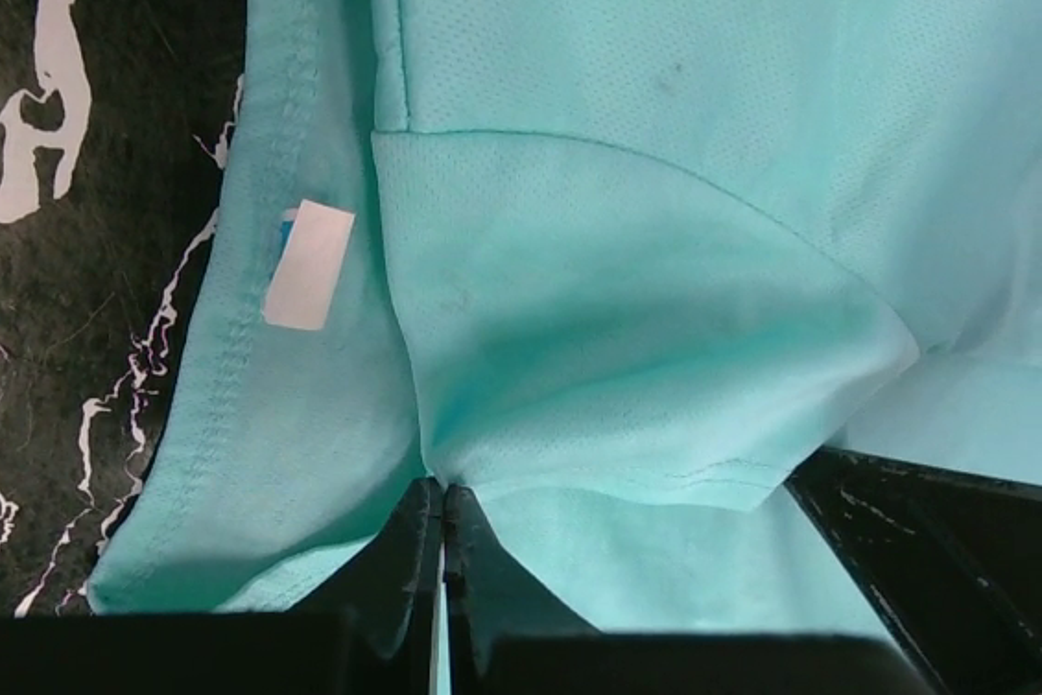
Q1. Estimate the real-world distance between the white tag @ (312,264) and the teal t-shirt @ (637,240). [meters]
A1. 0.076 meters

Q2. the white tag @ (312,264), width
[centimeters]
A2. 1.2 centimeters

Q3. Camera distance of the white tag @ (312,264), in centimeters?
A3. 14.9 centimeters

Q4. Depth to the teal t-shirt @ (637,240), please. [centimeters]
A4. 17.0 centimeters

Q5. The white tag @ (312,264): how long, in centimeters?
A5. 2.6 centimeters

